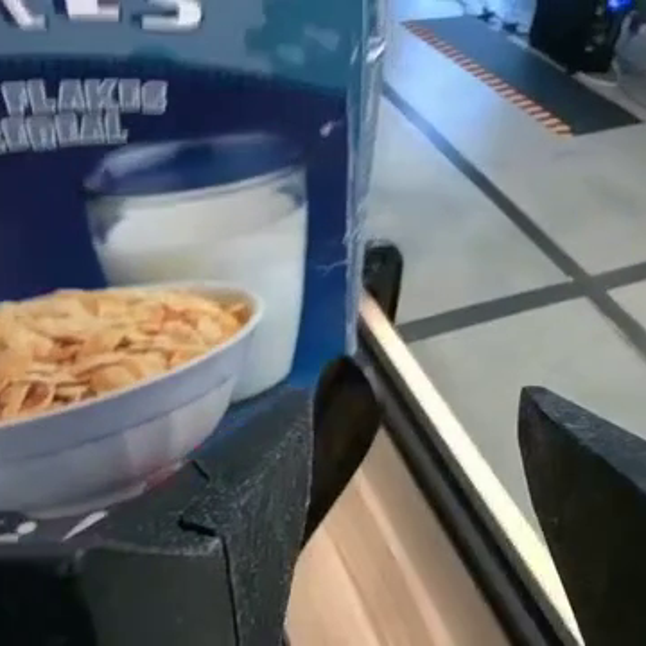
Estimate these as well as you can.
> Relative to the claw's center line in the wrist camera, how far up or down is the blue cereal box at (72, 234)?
2.2 centimetres up
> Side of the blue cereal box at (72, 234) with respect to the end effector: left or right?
left
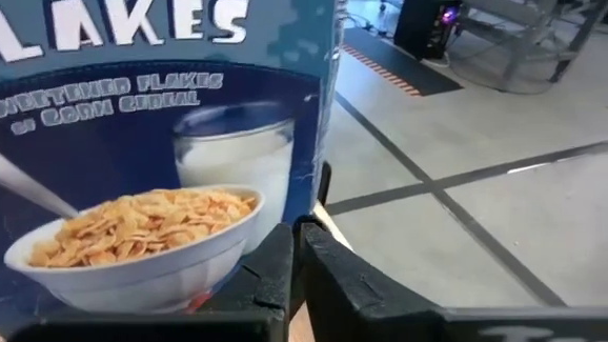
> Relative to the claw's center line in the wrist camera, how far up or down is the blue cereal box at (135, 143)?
1.8 centimetres up
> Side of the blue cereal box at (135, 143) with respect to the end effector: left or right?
left
